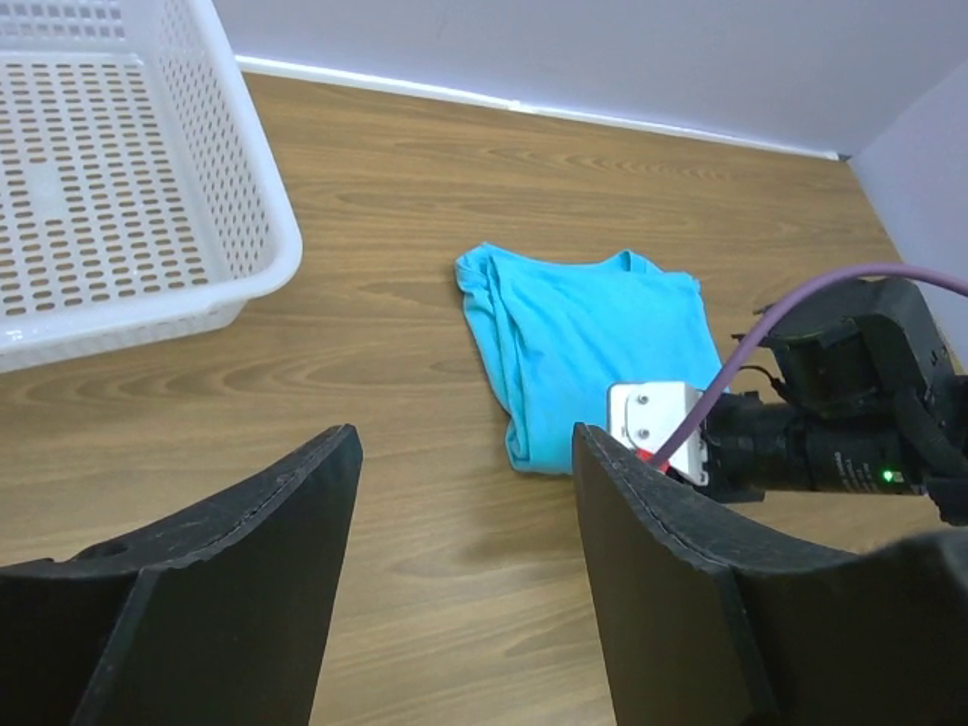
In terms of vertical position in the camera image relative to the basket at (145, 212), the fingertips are further down.
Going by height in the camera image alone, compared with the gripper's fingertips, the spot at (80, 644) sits lower.
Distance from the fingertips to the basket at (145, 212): 40cm.
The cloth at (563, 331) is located 36cm from the end effector's fingertips.
